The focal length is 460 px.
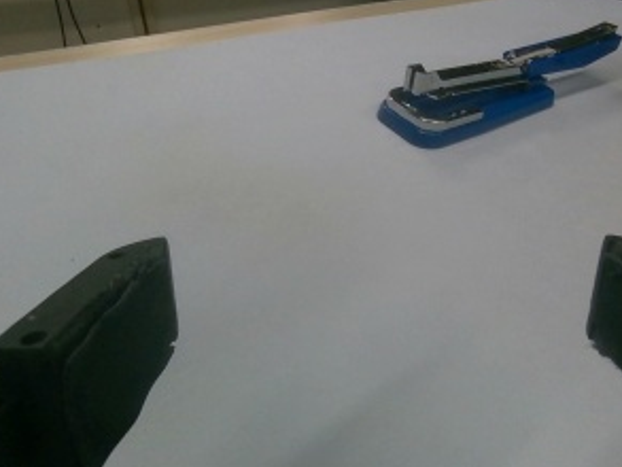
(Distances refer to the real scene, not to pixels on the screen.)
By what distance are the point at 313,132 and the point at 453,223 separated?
112 mm

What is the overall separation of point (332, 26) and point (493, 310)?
343 mm

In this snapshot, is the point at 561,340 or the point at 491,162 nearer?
the point at 561,340

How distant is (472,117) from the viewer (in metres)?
0.287

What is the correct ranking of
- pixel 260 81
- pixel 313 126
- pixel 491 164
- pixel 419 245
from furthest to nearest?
pixel 260 81 → pixel 313 126 → pixel 491 164 → pixel 419 245

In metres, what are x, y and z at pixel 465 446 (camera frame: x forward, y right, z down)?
(0.149, 0.051, 0.070)

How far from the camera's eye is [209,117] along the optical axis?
306mm

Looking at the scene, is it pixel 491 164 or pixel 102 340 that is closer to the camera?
pixel 102 340

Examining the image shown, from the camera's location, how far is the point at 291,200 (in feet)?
0.798

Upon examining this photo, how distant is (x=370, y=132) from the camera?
29.6 cm

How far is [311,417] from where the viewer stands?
0.157m

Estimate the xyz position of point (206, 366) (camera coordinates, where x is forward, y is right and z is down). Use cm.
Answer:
(17.1, -3.8, 4.8)

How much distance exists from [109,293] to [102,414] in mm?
18

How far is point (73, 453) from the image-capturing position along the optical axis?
0.065m

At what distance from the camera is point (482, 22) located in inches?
18.25

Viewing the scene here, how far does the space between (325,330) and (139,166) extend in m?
0.150

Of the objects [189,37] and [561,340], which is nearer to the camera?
[561,340]

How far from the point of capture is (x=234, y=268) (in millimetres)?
207

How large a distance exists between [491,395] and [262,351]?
0.085 metres

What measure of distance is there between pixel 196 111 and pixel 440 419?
0.245 metres

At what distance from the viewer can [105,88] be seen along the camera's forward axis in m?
0.332

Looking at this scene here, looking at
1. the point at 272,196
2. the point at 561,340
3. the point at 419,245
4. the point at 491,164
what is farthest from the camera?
the point at 491,164

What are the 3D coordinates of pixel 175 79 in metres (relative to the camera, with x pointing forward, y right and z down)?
(0.345, -0.100, -0.114)
